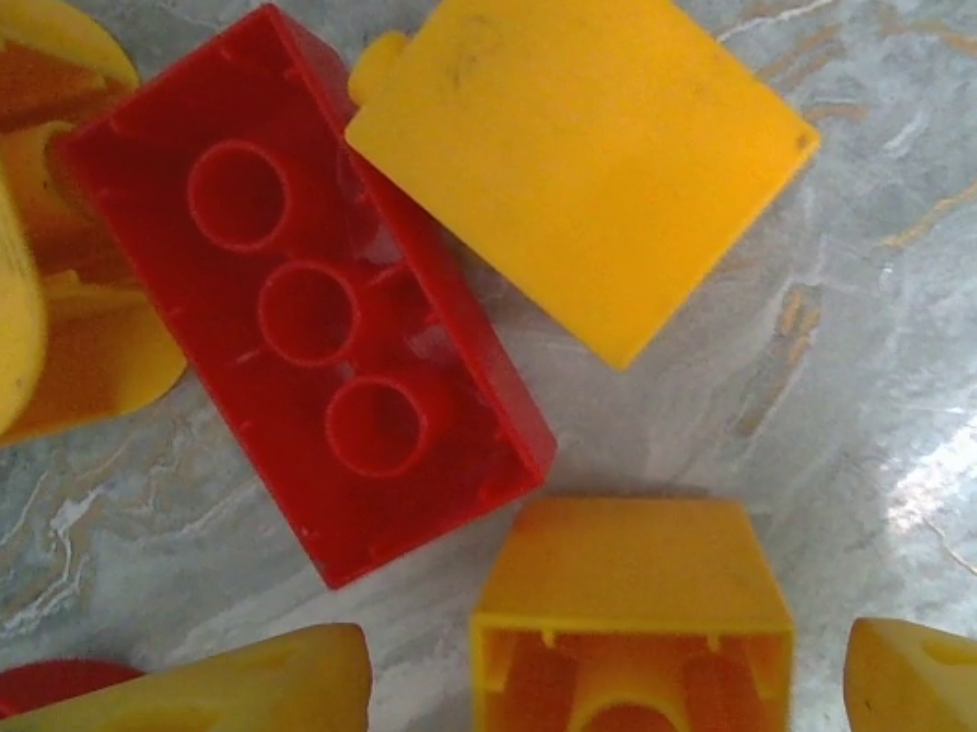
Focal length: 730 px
To get the orange-yellow sloped brick at (584,149) to the position of the red oblong plastic brick at (316,353), move it in camera terms 0.034 metres to the left, 0.019 metres down and 0.019 metres forward.
The horizontal direction the small orange-yellow plastic brick at (631,658) must move in the image to reach the red oblong plastic brick at (316,353) is left.
Gripper direction (vertical, image) to get away from the small orange-yellow plastic brick at (631,658): down.
